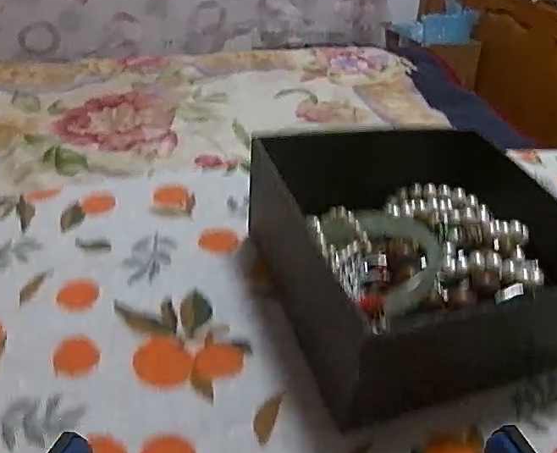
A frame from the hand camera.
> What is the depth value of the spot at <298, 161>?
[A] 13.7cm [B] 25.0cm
B
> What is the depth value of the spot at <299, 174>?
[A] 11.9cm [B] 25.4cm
B
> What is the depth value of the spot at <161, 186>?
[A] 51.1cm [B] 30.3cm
B
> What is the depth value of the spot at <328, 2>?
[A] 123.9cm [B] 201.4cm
B
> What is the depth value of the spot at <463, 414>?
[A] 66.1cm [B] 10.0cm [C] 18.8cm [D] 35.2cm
C
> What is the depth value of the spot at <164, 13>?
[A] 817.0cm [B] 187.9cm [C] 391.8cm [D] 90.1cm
B
